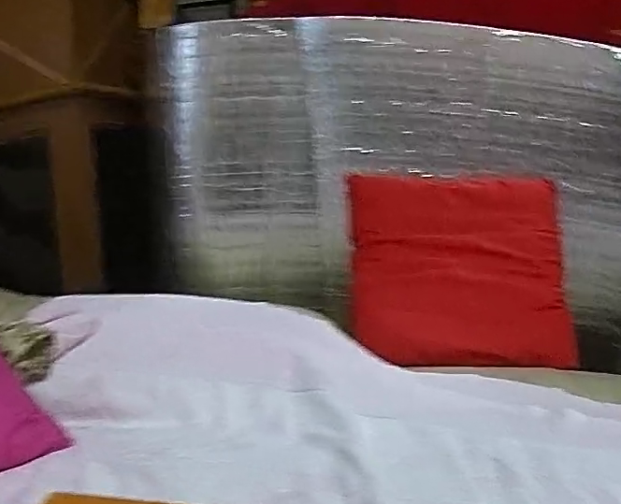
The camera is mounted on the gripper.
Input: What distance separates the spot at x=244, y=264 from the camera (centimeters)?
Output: 120.3cm
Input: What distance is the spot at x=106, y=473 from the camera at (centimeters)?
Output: 50.9cm
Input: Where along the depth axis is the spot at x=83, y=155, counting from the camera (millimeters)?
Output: 981mm
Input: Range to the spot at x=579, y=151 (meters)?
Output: 1.065m
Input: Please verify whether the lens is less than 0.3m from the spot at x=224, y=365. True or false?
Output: false
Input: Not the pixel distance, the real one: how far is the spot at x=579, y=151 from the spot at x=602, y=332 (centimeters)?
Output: 38.3cm
